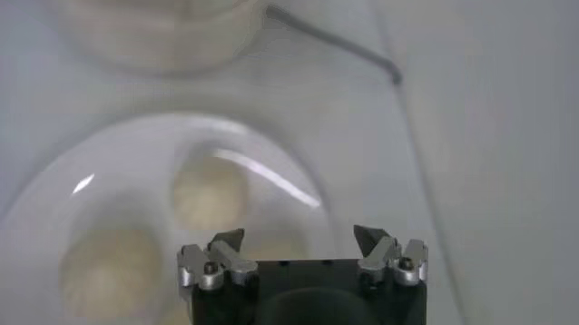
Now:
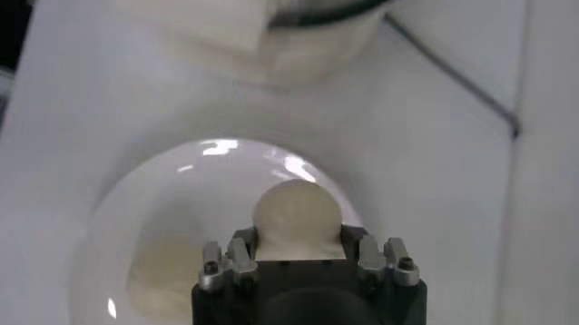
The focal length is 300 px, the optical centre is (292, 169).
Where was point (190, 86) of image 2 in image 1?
[103, 85]
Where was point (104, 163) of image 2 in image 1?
[14, 171]
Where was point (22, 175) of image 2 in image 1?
out of view
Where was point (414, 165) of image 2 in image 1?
[328, 116]
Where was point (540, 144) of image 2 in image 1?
[415, 84]
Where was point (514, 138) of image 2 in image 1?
[396, 84]
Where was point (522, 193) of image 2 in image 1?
[417, 122]
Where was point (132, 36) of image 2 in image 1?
[31, 49]
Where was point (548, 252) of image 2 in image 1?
[452, 161]
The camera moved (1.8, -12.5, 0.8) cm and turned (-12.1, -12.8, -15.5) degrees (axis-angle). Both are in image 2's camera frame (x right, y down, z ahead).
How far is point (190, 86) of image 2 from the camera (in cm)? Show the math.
Match in image 1: (103, 85)
Lens distortion: small
With the camera's turn undone = (103, 85) rotated by (12.1, 12.8, 15.5) degrees = (209, -16)
Disparity in y = -16 - 86 = -102 px
Pixels from centre = -16 - 169 = -185 px
Depth = (focal length · move down - pixels from centre · move ahead) / disparity = (300 · (-12.5) - (-185) · 0.8) / (-102) = (-3750 - (-148)) / (-102) = -3602 / (-102) = 35.3 cm
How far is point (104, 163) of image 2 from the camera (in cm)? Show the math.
Match in image 1: (14, 171)
Lens distortion: small
With the camera's turn undone = (14, 171) rotated by (12.1, 12.8, 15.5) degrees = (126, 54)
Disparity in y = 54 - 163 = -109 px
Pixels from centre = 54 - 169 = -115 px
Depth = (focal length · move down - pixels from centre · move ahead) / disparity = (300 · (-12.5) - (-115) · 0.8) / (-109) = (-3750 - (-92)) / (-109) = -3658 / (-109) = 33.6 cm
